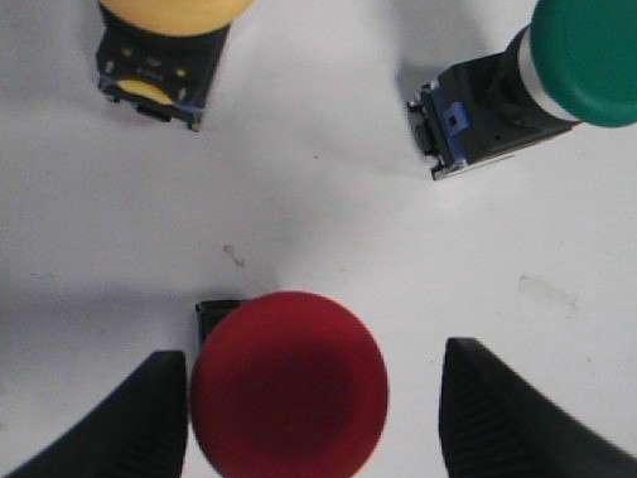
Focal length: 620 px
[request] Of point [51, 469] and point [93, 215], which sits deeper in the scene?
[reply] Point [93, 215].
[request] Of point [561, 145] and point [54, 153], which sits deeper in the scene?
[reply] Point [561, 145].
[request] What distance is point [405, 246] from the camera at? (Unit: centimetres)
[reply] 21.2 centimetres.
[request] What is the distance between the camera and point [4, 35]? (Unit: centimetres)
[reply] 19.2 centimetres.
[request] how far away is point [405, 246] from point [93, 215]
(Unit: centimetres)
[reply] 10.2 centimetres.
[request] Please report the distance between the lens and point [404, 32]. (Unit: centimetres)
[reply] 21.8 centimetres.
